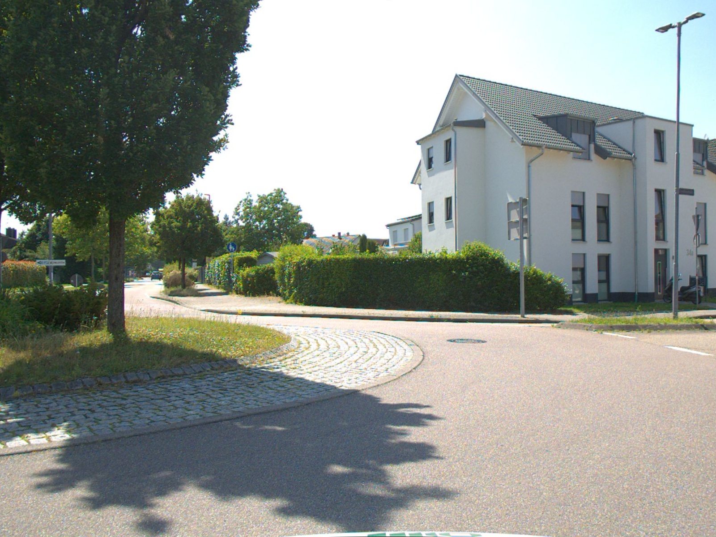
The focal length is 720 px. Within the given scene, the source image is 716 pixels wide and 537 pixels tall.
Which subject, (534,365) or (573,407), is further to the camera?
(534,365)

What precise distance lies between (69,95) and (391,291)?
1933 centimetres

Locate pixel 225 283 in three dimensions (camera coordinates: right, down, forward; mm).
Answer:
(-8910, 1000, 49139)

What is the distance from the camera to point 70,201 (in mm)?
10098

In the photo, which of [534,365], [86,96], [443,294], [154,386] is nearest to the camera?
[154,386]

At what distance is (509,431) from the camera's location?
6484 millimetres

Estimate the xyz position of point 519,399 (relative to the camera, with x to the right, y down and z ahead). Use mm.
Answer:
(1802, 1387, 7987)

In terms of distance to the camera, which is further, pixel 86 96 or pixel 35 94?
pixel 35 94

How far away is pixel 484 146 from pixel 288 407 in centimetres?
2985

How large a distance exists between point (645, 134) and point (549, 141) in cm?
610

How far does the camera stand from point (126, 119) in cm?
984

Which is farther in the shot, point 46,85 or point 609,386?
point 46,85

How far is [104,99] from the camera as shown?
9643 millimetres

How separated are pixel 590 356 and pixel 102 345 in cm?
775

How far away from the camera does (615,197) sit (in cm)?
3526

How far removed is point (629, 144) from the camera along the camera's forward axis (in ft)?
115

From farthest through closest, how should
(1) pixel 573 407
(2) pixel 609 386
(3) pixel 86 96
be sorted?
(3) pixel 86 96, (2) pixel 609 386, (1) pixel 573 407

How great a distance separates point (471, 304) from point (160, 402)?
2060 centimetres

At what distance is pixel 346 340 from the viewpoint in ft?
45.9

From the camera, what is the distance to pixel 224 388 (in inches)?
332

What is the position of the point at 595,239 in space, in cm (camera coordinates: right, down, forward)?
(1146, -131, 3437)

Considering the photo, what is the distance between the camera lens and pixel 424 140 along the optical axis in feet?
129

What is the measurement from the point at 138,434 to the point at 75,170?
4878mm
